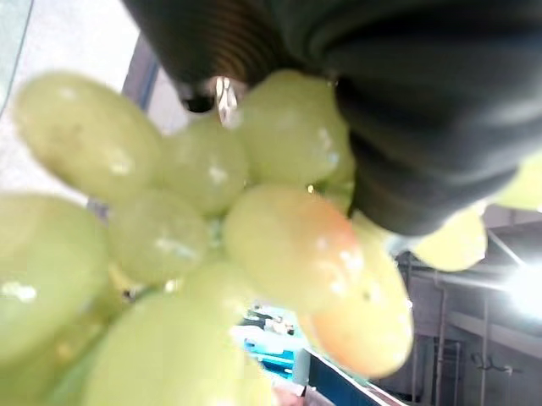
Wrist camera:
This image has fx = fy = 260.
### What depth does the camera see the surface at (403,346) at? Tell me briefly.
Around 0.070 meters.

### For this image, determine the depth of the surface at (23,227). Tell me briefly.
About 0.053 meters.

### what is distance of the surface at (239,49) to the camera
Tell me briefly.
I'd say 0.065 meters.

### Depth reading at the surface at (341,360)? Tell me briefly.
That's 0.074 meters.

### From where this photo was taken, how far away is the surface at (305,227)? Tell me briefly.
About 0.056 meters.

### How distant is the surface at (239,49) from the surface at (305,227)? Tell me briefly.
It comes to 0.046 meters.

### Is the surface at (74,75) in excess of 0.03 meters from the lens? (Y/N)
Y

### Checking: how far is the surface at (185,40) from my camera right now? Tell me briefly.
That's 0.064 meters.

